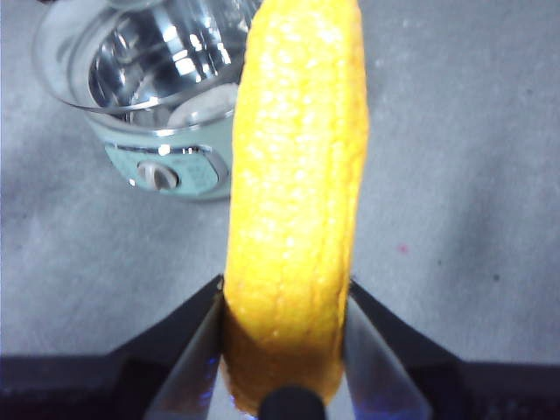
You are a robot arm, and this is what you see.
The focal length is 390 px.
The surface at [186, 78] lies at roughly 50.0 cm from the camera.
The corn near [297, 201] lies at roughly 9.7 cm from the camera.
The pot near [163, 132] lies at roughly 34.9 cm from the camera.
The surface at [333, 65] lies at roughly 9.7 cm from the camera.
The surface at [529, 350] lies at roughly 35.2 cm from the camera.
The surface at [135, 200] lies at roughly 47.8 cm from the camera.
